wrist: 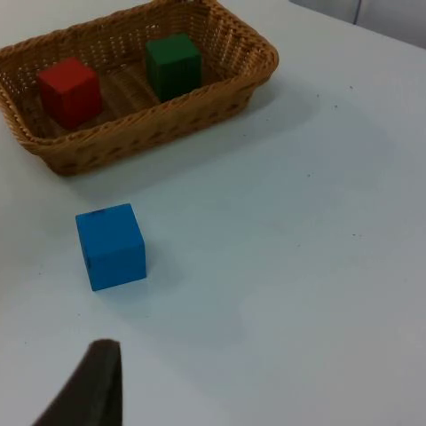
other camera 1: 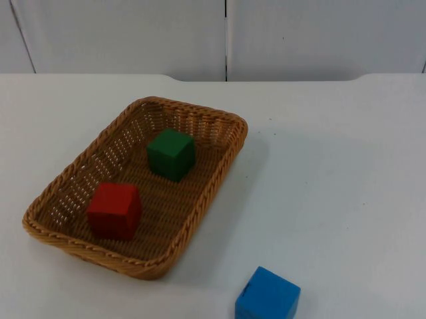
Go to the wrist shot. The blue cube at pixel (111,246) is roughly 5 centimeters across.
